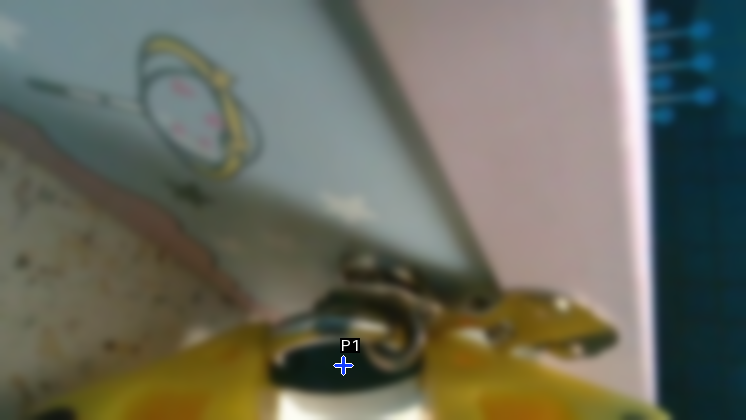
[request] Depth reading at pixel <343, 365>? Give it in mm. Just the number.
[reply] 83
